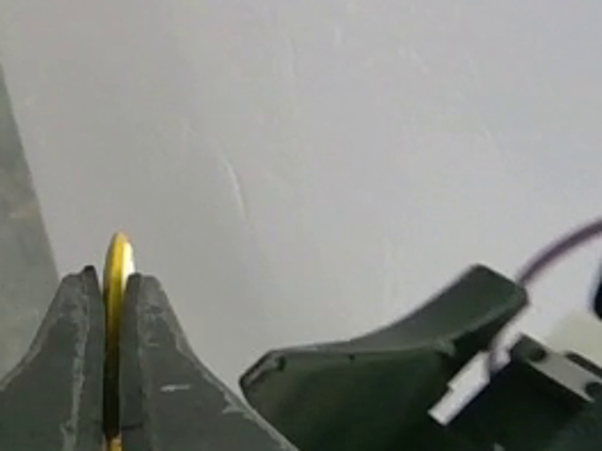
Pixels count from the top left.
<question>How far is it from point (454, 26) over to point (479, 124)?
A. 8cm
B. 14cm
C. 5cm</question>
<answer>A</answer>
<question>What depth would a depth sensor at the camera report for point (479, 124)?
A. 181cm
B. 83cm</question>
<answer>B</answer>
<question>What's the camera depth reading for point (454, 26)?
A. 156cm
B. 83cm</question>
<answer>B</answer>
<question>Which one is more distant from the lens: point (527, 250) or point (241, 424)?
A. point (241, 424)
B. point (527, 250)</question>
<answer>B</answer>
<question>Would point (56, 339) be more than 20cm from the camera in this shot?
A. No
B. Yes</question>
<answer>A</answer>
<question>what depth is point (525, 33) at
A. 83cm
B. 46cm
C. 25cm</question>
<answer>A</answer>
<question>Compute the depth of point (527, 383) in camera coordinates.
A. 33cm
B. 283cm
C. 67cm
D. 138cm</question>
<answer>A</answer>
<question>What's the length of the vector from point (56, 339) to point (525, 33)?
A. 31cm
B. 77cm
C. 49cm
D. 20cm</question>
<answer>B</answer>
